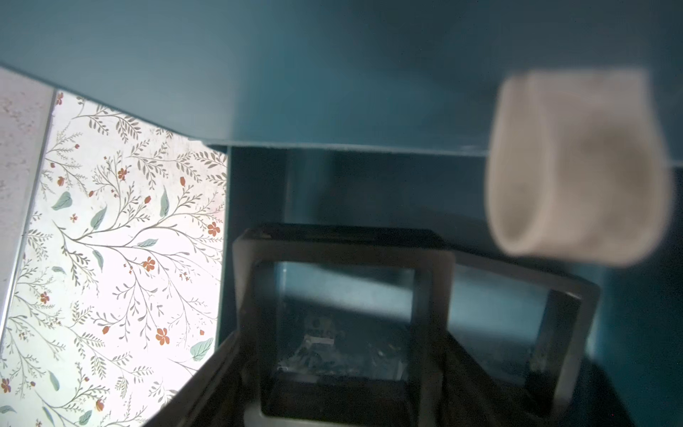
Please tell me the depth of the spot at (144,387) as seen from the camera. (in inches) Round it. 10
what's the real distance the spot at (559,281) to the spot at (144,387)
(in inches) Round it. 15
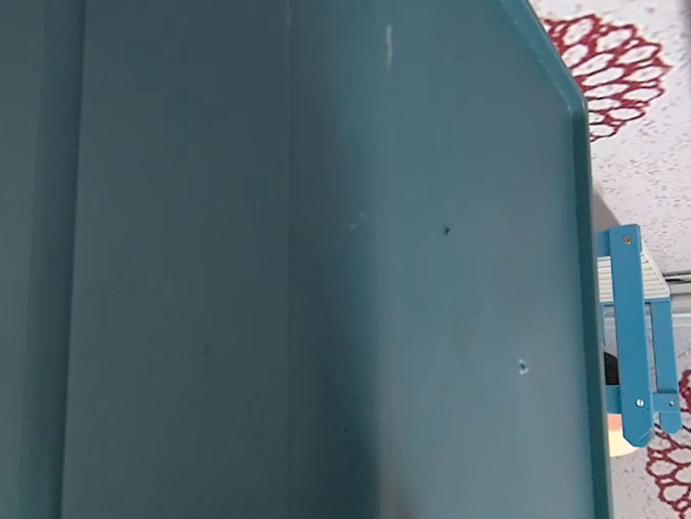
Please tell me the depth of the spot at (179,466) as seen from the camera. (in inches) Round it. 3
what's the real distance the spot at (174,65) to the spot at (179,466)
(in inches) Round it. 3
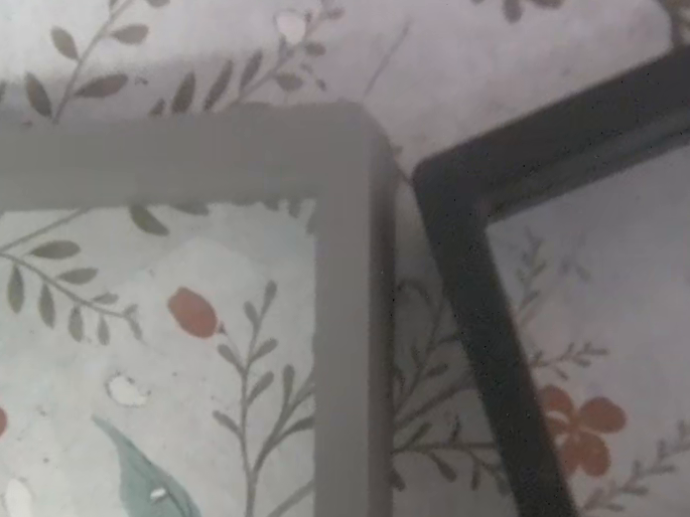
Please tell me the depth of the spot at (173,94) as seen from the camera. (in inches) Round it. 5
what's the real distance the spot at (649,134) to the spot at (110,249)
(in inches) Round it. 3
